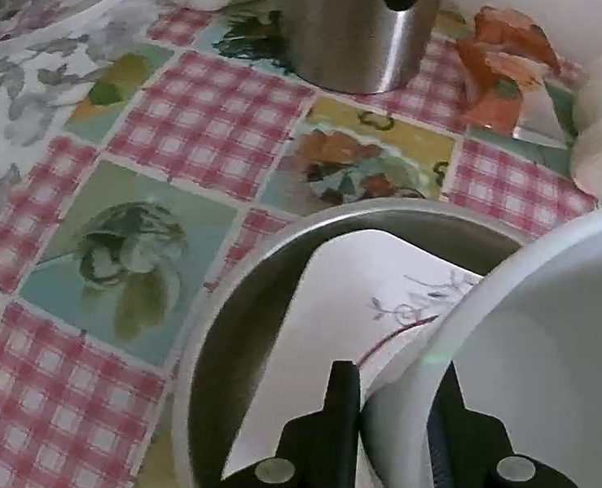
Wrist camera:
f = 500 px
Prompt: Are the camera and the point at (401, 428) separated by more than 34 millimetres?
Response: Yes

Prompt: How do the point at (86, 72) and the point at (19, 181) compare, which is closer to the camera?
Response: The point at (19, 181)

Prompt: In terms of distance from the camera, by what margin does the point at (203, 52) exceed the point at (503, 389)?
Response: ~258 millimetres

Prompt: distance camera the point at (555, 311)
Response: ~132 millimetres

